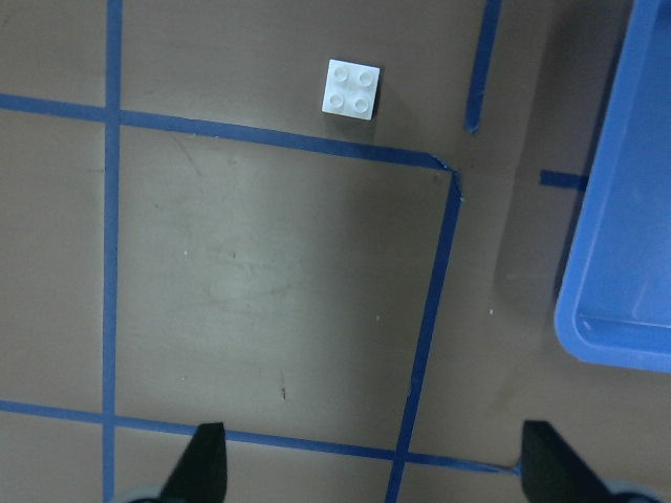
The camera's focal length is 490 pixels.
Comparing point (88, 437) with point (370, 191), the object at greater depth is point (88, 437).
In this image, the depth of point (610, 406) is roughly 39.1 centimetres.
Point (286, 212) sits 34.8 centimetres from the camera.
As far as I can tell, point (266, 257) is 35.8 centimetres from the camera.
The distance between the camera and point (121, 138) comes out to 33.4 centimetres.
The distance between the lens and point (192, 269) is 36.1 centimetres.
